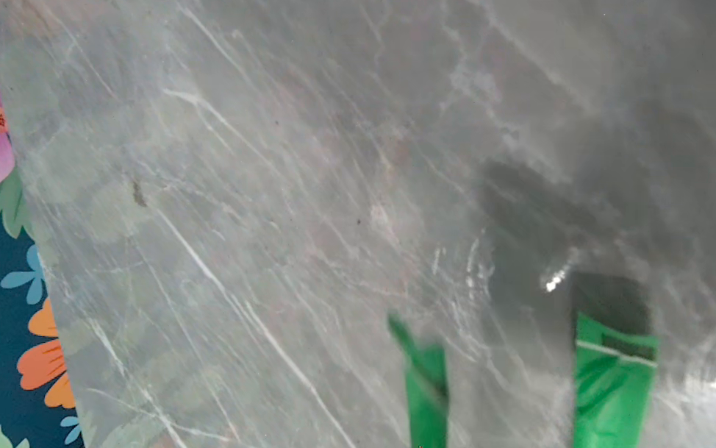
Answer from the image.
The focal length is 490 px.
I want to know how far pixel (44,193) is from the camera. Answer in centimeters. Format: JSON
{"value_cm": 21.4}

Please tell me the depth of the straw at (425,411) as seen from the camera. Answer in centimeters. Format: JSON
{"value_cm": 12.8}

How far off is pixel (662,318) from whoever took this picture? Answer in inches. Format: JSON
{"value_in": 3.2}

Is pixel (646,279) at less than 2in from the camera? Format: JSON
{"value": false}

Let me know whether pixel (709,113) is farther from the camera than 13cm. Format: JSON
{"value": false}

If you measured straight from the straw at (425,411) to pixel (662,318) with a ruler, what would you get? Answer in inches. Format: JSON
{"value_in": 2.6}

